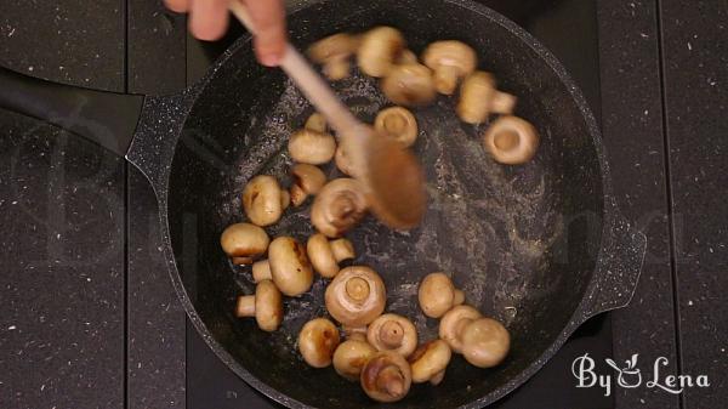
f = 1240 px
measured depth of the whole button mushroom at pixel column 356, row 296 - 814 millimeters
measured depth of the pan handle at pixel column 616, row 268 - 768 millimeters
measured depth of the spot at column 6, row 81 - 751 millimeters
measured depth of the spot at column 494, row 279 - 849 millimeters
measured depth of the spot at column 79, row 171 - 856 millimeters
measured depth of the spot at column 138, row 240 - 847 millimeters
